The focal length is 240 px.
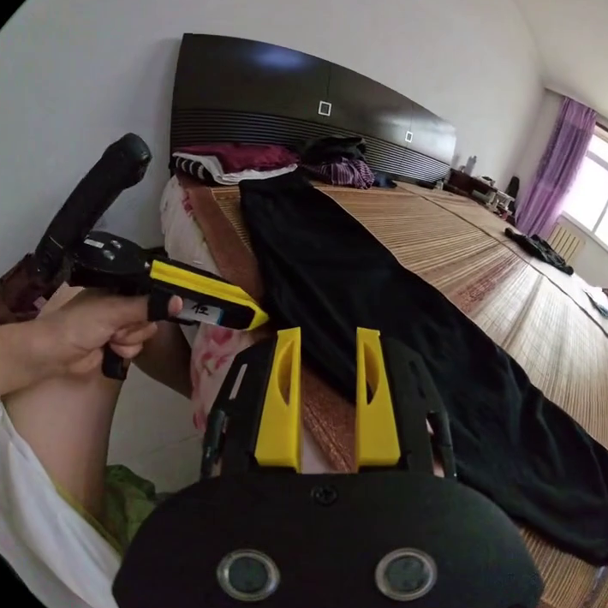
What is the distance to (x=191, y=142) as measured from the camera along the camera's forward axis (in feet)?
3.473

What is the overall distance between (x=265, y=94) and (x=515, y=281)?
5.072ft

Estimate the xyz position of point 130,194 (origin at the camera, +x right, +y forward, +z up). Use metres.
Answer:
(-1.033, 1.141, 0.631)

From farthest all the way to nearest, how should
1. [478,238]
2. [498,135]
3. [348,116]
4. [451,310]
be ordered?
[498,135], [348,116], [478,238], [451,310]

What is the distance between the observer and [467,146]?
2.153 m

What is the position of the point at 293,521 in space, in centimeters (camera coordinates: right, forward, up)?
(-0.3, 3.9, -4.6)

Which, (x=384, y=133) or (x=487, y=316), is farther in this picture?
(x=384, y=133)

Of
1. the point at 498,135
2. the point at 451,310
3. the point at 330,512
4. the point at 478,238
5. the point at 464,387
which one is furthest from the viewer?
the point at 498,135

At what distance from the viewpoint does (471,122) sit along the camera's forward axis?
191.6 centimetres

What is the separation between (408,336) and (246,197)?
57.5cm

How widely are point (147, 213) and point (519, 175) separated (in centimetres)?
567.0

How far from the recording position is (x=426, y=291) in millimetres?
493

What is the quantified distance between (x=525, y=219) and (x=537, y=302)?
14.628 feet

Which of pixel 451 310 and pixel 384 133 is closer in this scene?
pixel 451 310

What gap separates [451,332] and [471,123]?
3.124 meters

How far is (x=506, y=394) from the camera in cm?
31.5

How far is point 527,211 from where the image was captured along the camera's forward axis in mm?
3131

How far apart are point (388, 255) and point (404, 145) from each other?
1.831 metres

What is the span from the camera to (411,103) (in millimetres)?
1468

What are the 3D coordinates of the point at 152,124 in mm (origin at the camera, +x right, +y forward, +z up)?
(-839, 950, 955)

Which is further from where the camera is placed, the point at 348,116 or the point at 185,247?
the point at 348,116

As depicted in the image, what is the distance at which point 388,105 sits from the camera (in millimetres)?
1407

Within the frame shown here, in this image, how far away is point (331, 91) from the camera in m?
1.181
